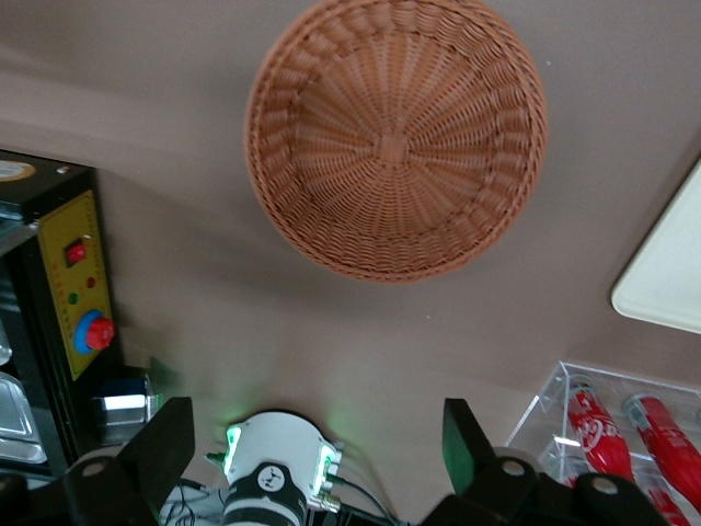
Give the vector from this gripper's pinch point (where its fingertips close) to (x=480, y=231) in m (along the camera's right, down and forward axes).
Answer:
(0.150, -0.093, 0.300)

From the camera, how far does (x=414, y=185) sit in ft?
1.556

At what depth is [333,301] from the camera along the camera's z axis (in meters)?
0.579

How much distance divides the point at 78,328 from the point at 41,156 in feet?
0.690

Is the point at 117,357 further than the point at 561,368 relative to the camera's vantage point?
Yes

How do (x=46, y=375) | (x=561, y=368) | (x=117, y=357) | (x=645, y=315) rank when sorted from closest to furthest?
1. (x=46, y=375)
2. (x=645, y=315)
3. (x=561, y=368)
4. (x=117, y=357)

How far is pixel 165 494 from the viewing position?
12.8 centimetres

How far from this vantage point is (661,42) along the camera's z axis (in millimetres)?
398

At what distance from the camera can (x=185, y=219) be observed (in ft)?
1.746

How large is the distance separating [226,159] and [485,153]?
290 millimetres

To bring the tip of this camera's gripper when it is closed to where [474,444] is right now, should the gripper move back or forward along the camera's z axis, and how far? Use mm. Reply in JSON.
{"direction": "back", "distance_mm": 48}

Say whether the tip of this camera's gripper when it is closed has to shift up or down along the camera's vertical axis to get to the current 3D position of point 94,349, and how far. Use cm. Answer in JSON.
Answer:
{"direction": "down", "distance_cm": 5.1}

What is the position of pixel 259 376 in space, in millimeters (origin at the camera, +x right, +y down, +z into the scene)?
(-147, 167, 660)

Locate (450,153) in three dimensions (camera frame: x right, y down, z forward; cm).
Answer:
(10.4, -12.3, 45.6)

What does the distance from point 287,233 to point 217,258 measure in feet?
0.457

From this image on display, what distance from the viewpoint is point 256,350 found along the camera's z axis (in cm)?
63.4

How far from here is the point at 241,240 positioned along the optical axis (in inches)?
21.30

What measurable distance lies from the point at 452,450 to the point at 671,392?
2.139 feet

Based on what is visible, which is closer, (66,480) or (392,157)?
(66,480)

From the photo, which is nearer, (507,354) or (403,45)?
(403,45)

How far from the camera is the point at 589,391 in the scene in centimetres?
58.5

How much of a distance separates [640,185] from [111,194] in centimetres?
61.9

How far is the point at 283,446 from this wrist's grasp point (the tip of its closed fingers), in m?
0.539

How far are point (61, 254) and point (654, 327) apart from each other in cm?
73.3

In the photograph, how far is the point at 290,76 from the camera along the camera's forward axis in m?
0.411

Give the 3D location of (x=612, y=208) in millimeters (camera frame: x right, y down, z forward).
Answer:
(296, -69, 482)

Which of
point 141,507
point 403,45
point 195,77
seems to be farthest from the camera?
point 195,77
